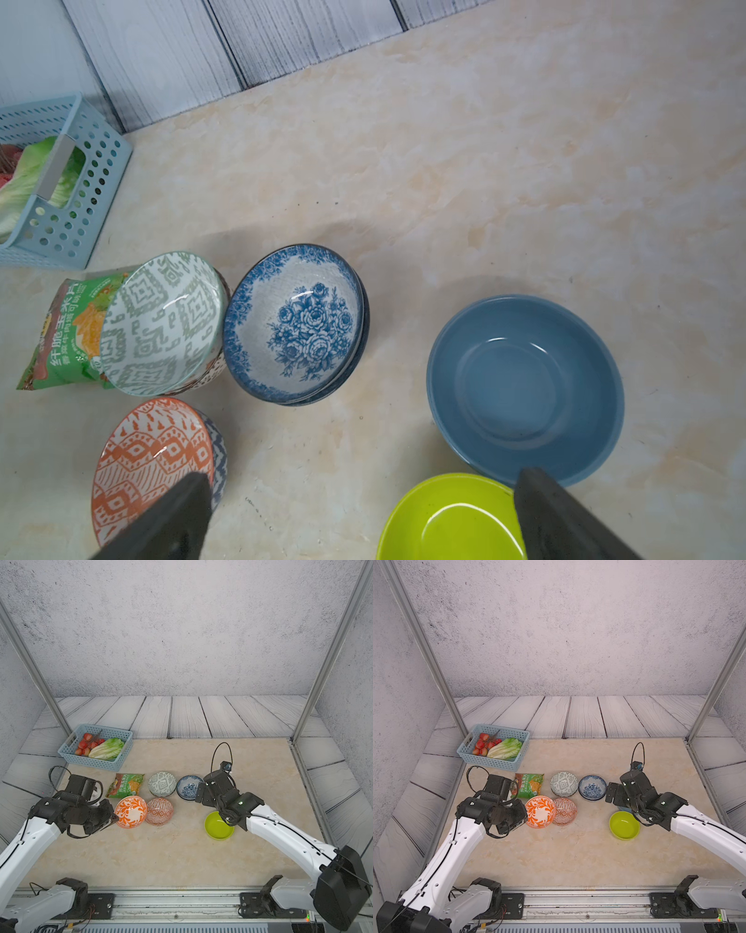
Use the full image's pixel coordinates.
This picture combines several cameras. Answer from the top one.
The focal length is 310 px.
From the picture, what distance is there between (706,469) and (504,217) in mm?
206

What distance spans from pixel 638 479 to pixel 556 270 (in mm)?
142

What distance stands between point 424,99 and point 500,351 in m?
0.264

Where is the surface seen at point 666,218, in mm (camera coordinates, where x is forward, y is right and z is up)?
(259, 230, 44)

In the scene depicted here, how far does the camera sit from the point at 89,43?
0.405 metres

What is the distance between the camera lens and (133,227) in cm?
40.7

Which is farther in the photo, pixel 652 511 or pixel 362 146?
pixel 362 146

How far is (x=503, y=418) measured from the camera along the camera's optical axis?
23.1cm

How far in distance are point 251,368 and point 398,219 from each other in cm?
18.4

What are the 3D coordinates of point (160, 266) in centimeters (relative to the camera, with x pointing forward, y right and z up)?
(27.7, -19.4, 1.1)

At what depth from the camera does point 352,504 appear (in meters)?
0.241

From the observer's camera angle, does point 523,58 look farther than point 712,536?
Yes

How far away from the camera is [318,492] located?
24.9 cm

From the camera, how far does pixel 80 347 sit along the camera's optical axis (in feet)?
0.990

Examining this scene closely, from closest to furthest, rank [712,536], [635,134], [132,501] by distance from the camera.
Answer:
[712,536] < [132,501] < [635,134]

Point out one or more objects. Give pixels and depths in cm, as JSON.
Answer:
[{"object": "plain blue bowl", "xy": [524, 387], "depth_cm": 23.6}, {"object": "lime bowl", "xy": [447, 525], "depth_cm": 21.4}]

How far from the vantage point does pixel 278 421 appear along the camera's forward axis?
10.87 inches

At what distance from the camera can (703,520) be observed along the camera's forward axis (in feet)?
0.649
